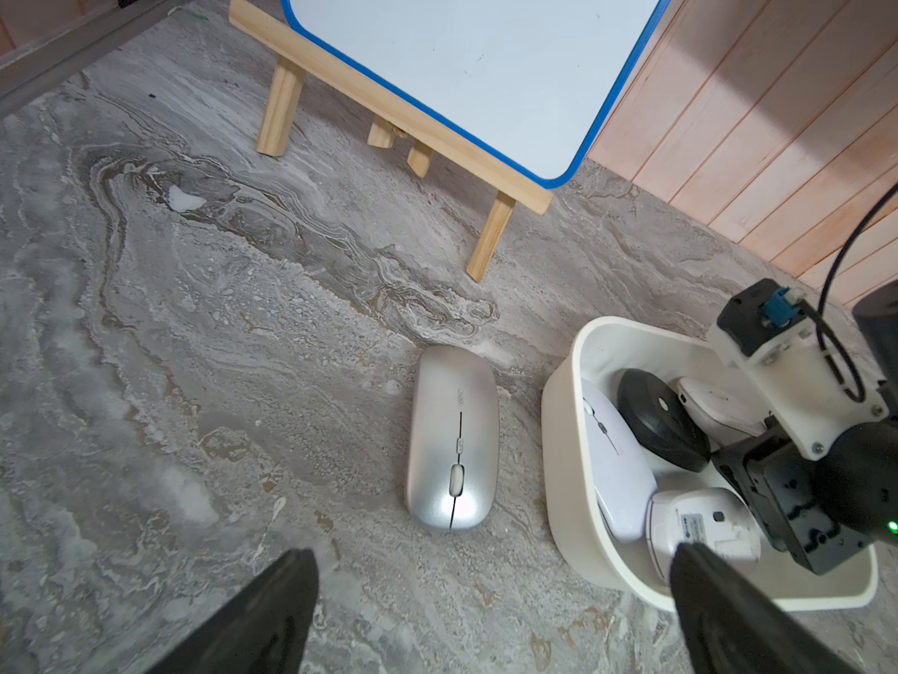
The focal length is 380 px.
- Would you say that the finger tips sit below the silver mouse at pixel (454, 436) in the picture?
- Yes
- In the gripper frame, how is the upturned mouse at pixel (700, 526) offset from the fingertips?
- Right 13.1 cm / down 11.7 cm / forward 10.4 cm
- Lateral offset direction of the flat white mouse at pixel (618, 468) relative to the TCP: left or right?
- Right
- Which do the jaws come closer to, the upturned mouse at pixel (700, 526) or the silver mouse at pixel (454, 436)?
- The silver mouse
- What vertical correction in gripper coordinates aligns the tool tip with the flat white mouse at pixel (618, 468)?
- Down 9.6 cm
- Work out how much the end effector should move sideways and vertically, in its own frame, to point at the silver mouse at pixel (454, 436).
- Left 2.3 cm / down 5.6 cm
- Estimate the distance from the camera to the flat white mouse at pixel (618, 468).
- About 25.4 cm
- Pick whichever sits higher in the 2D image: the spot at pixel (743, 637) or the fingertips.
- The fingertips
